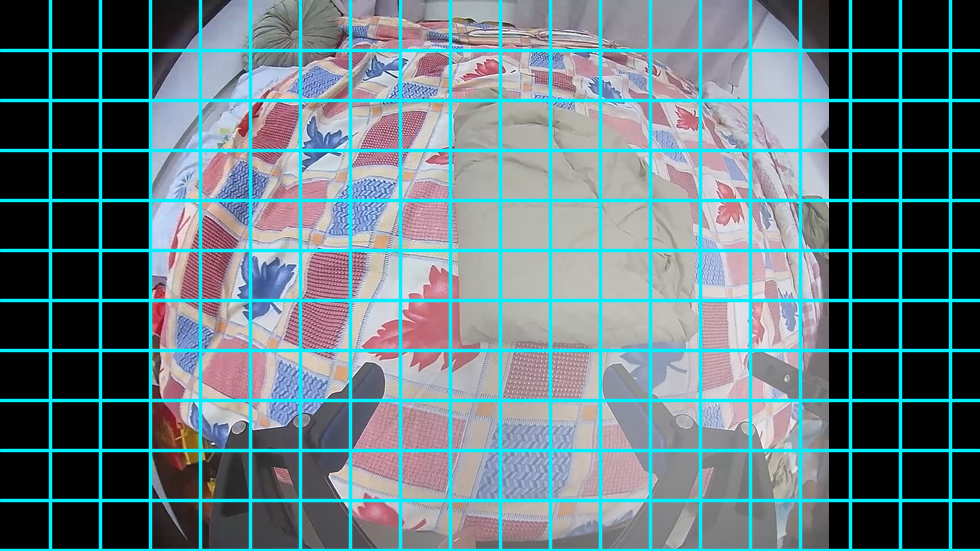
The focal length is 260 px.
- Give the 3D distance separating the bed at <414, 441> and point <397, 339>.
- Measured in 3D, the distance from the bed at <414, 441> to point <397, 339> is 4.7 inches.
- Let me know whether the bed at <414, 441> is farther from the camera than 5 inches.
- Yes.
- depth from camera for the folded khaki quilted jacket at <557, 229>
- From the lens, the folded khaki quilted jacket at <557, 229> is about 9.3 inches away.
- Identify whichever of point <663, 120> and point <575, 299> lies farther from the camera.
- Comparing point <663, 120> with point <575, 299>, the object at greater depth is point <663, 120>.
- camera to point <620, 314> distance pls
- Seen from the camera, point <620, 314> lies at a depth of 8.3 inches.
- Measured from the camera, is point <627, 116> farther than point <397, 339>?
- Yes.
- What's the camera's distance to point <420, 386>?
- The estimated depth of point <420, 386> from the camera is 10.7 inches.
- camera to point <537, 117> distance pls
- The distance from the camera to point <537, 117> is 10.3 inches.
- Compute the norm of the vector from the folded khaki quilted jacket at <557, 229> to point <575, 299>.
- The 3D distance between the folded khaki quilted jacket at <557, 229> and point <575, 299> comes to 2.7 inches.
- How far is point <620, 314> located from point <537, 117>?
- Measured point to point, point <620, 314> and point <537, 117> are 9.5 inches apart.
